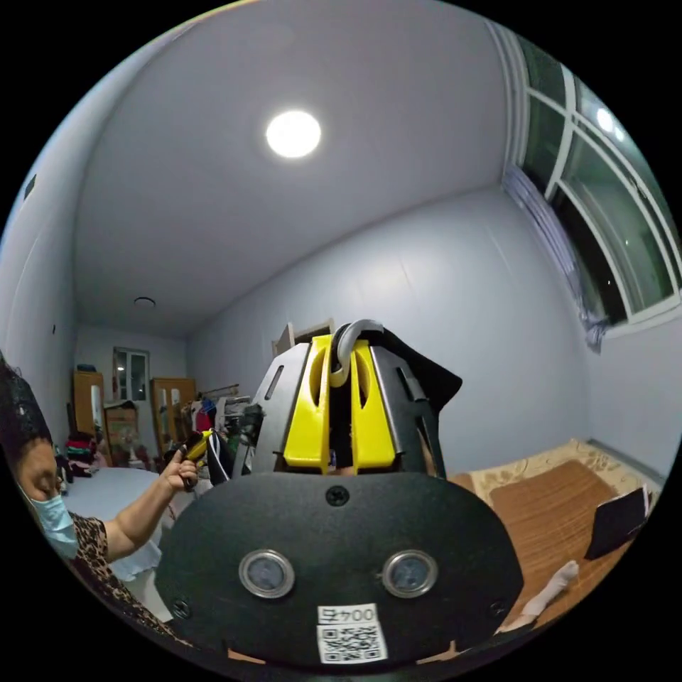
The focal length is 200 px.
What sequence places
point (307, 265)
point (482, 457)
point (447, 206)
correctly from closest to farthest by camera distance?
point (482, 457) → point (447, 206) → point (307, 265)

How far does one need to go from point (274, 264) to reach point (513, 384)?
428.4 centimetres

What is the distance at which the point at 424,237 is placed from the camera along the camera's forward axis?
8.369 ft

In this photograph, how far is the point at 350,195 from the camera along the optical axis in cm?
240.1

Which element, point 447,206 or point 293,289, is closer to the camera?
point 447,206

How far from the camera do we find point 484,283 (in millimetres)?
2084

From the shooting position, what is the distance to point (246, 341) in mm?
4040

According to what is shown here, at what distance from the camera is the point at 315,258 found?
11.416 ft

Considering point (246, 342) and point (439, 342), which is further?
point (246, 342)

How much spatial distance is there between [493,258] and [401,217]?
1.588 meters

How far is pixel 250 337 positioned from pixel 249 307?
2.384ft

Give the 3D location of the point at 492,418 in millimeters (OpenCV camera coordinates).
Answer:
(1751, 826, 1834)

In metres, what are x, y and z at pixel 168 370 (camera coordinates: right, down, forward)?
(-5.580, 0.752, 4.898)

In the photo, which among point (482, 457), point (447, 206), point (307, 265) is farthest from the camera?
point (307, 265)

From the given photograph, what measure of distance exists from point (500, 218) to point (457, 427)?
291.0 cm

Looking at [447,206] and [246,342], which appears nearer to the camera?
[447,206]

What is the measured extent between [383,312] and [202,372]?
202.29 inches

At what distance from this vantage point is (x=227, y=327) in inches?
176.92

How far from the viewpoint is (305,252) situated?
135.16 inches

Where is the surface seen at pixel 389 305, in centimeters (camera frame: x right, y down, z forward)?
(65.8, -58.3, 268.3)

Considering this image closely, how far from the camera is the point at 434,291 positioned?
2400mm

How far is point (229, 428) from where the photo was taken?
3055 millimetres

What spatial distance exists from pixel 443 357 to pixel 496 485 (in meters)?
1.534
